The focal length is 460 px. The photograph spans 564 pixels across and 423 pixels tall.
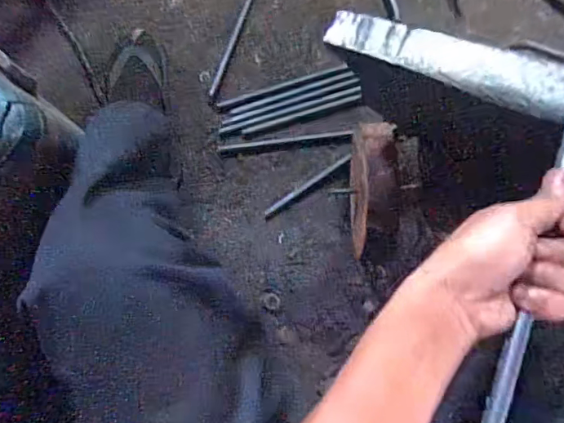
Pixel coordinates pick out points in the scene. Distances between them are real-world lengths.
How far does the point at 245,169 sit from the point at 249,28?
0.784 feet

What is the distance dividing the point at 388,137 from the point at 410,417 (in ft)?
1.13

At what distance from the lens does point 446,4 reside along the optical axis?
76.8 cm

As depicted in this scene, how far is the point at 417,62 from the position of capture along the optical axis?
41.7 cm

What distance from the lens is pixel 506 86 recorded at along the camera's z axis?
0.40 metres

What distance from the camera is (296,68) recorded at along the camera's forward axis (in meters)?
0.77

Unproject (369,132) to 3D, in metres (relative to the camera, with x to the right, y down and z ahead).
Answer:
(0.102, -0.097, 0.590)

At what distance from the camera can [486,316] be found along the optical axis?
0.33 meters

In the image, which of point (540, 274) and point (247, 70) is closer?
point (540, 274)

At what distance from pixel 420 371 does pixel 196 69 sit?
1.876ft

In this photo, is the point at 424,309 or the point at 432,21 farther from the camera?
the point at 432,21

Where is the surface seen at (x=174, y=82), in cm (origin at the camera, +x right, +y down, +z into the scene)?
(-17.1, -20.3, 70.5)

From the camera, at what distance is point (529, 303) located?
33.3 cm

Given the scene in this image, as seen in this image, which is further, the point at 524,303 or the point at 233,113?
the point at 233,113

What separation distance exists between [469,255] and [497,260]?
16 mm

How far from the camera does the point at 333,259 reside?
740 mm

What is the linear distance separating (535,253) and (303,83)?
1.690ft

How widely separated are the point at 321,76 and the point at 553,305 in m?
0.53

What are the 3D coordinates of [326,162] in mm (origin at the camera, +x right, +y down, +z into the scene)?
(64, -78, 749)

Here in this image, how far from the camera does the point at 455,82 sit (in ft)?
1.35

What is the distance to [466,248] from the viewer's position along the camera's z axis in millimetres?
322
